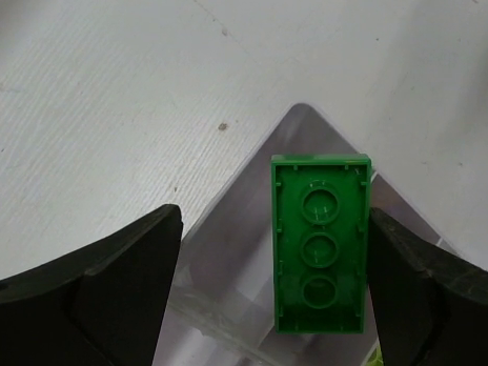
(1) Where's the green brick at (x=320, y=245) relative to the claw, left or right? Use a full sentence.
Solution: Relative to the end effector, the green brick at (x=320, y=245) falls on the right.
